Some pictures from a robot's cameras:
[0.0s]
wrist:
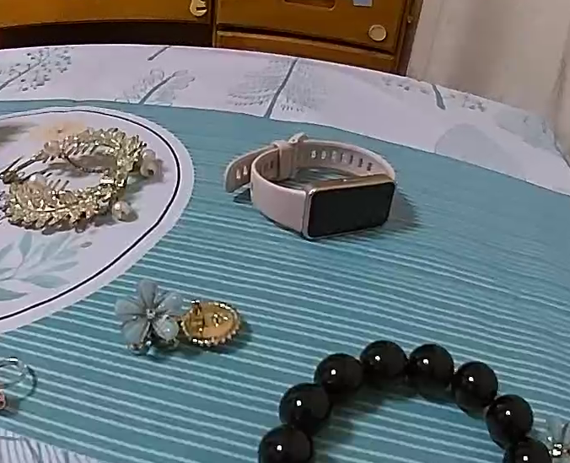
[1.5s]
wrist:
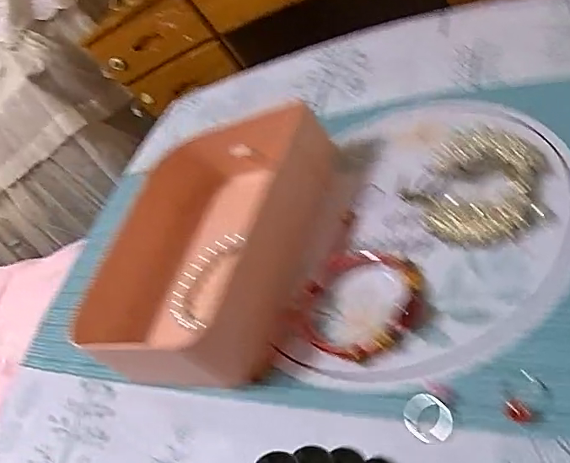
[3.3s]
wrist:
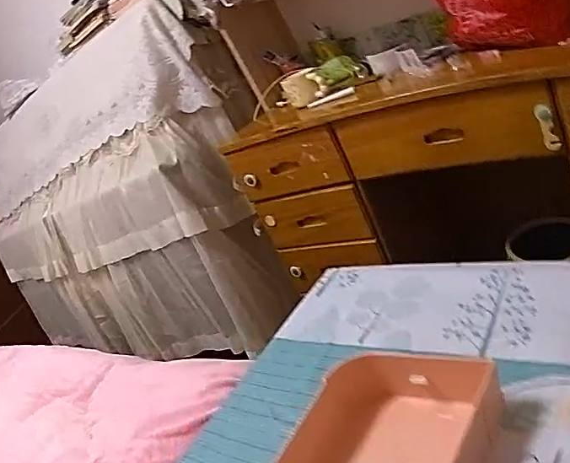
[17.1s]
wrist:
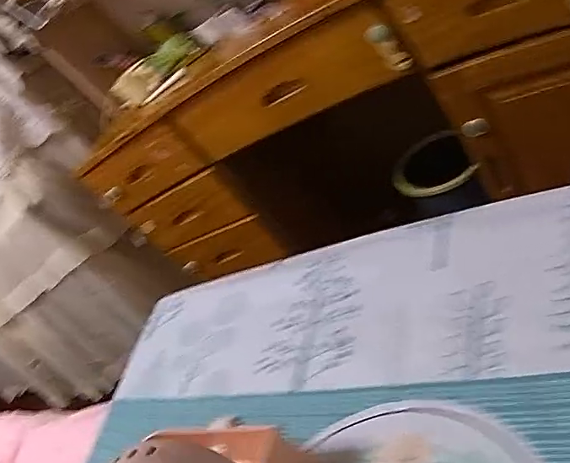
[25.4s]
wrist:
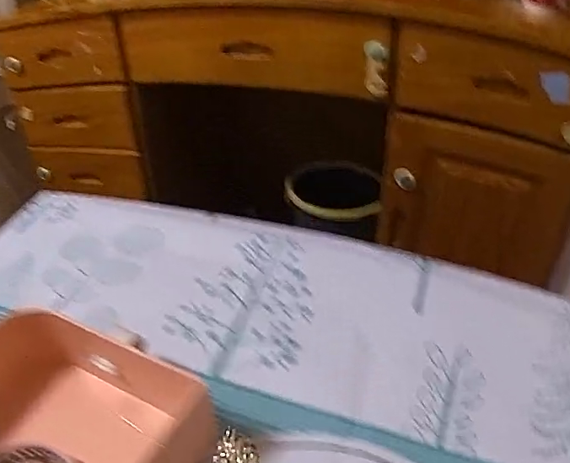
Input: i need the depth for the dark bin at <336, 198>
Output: Approximately 120.4 centimetres.
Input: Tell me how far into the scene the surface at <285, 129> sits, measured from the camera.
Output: Approximately 123.6 centimetres.
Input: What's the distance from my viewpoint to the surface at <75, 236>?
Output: Approximately 38.8 centimetres.
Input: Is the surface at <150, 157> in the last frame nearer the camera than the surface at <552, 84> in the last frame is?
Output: Nope.
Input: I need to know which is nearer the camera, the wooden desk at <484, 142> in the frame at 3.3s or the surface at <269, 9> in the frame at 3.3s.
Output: The wooden desk at <484, 142> in the frame at 3.3s.
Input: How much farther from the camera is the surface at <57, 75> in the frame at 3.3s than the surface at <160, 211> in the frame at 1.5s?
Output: 138.0 centimetres.
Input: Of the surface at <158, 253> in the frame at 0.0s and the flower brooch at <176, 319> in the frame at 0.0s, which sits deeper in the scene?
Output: The surface at <158, 253> in the frame at 0.0s.
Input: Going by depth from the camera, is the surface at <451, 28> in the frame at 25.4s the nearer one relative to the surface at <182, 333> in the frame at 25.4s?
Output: Nope.
